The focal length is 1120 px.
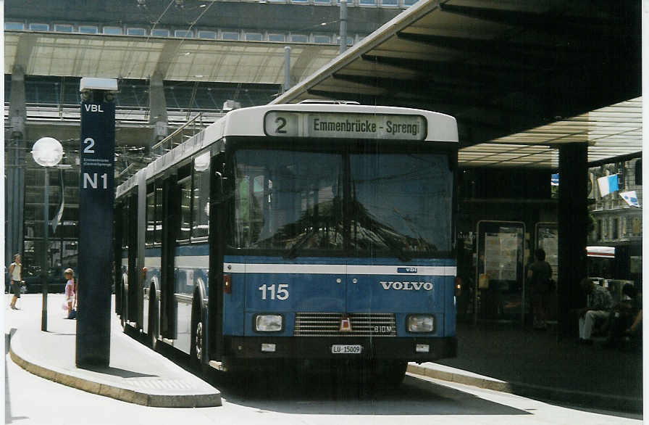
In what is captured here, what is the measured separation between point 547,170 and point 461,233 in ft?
8.95

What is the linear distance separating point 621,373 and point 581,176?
7.09m

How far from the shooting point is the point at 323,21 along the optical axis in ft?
113

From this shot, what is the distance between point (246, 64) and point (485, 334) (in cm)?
820

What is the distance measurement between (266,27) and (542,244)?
9.16m

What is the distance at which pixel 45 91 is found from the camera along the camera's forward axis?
1778cm

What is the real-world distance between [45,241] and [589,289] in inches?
376

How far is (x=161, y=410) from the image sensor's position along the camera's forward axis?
10188mm

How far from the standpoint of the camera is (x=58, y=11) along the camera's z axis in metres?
22.3

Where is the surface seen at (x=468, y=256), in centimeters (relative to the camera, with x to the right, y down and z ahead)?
(295, 90, 2305)

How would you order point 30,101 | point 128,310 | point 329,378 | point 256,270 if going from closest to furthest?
point 256,270 → point 329,378 → point 30,101 → point 128,310

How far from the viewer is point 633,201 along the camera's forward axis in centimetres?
2139

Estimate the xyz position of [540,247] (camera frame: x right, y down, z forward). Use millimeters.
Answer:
(4381, 712, 22781)

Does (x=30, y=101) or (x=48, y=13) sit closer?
(x=30, y=101)

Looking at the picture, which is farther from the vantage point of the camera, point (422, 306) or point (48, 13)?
point (48, 13)

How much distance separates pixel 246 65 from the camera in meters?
24.9

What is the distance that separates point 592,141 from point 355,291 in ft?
36.6

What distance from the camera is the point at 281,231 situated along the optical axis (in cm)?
1109

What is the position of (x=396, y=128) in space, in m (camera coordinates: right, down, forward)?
(0.74, -0.86, 11.48)

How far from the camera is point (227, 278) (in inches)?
439

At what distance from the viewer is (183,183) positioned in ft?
46.3

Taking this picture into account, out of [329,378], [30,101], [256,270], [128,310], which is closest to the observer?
[256,270]

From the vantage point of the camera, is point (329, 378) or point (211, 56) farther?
point (211, 56)
